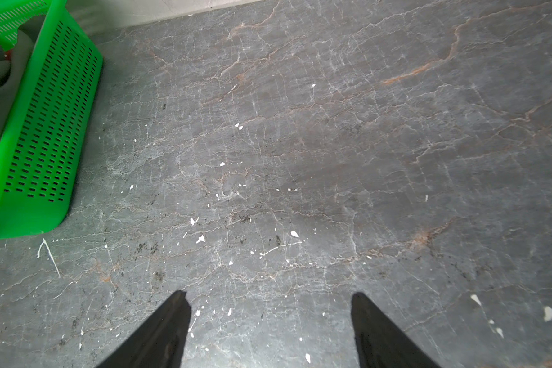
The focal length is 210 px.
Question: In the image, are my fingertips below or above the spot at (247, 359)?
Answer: above

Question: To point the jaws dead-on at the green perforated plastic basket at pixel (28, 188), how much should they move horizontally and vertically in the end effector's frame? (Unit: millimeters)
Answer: left 295 millimeters, down 31 millimeters

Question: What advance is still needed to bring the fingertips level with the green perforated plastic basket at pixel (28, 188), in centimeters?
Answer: around 15.7 centimeters

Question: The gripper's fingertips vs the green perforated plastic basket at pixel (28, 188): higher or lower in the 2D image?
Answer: lower

